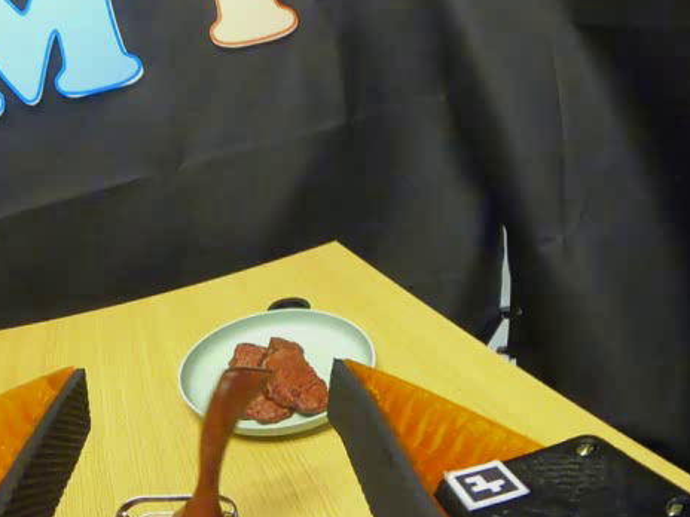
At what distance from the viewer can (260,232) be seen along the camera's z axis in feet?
2.83

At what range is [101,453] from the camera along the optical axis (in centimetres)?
40.6

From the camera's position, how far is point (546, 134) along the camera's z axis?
70.4 centimetres

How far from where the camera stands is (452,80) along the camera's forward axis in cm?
77.7

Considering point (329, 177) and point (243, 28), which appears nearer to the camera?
point (243, 28)

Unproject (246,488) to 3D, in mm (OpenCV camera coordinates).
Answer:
(-67, 232, 374)

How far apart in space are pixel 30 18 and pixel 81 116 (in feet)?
0.71

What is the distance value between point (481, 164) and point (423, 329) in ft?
1.28

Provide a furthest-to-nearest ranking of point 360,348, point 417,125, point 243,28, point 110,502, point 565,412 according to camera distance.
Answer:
1. point 417,125
2. point 243,28
3. point 360,348
4. point 565,412
5. point 110,502

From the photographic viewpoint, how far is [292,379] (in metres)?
0.48

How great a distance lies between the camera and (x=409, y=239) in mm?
914

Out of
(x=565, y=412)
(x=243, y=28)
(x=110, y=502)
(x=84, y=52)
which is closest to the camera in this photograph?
(x=110, y=502)

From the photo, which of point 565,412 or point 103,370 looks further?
point 103,370

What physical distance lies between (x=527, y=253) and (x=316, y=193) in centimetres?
40.4

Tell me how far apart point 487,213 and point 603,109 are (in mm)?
303

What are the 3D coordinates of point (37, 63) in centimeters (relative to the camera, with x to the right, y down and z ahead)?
(-48.2, -34.9, 59.3)

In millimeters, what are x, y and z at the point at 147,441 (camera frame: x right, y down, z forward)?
(-179, 219, 426)

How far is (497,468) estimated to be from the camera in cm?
9.0

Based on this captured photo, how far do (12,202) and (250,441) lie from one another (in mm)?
593

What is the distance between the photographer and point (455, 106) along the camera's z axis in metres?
0.80

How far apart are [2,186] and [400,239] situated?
0.73 metres

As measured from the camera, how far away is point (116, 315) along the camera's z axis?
652mm

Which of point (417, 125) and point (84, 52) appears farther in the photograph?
point (417, 125)
